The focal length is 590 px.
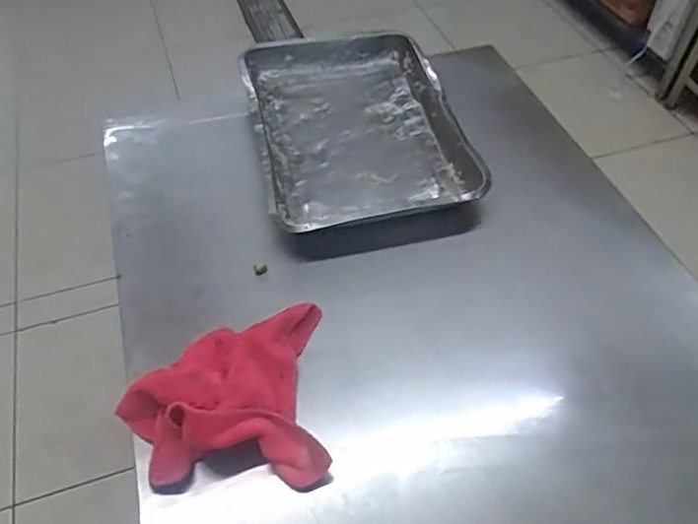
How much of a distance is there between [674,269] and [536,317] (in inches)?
7.08

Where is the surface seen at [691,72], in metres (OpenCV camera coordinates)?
(1.383, -0.766, 2.368)

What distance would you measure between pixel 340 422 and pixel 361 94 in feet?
1.789

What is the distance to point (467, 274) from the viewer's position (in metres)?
0.695

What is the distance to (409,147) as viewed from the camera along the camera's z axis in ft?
2.840

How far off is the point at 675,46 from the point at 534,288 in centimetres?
221.4

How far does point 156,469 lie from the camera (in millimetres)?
544

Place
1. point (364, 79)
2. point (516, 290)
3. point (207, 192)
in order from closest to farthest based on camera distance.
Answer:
point (516, 290) → point (207, 192) → point (364, 79)

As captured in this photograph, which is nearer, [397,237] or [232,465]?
[232,465]

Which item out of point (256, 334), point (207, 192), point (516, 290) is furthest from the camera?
point (207, 192)

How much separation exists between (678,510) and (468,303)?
0.283 m

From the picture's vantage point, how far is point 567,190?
0.747m

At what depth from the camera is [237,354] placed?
1.953 feet

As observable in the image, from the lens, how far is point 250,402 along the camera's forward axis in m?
0.558

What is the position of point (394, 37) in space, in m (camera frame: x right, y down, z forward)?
(0.077, -0.378, 0.988)

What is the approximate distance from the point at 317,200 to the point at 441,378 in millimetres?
297

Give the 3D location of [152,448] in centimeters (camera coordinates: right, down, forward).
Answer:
(-19.0, 18.0, 56.7)

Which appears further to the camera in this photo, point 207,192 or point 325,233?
point 207,192

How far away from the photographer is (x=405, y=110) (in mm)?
918

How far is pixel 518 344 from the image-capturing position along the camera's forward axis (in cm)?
66.2

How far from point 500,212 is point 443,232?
7.6cm

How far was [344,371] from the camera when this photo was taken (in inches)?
25.00

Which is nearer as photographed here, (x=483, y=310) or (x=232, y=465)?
(x=232, y=465)
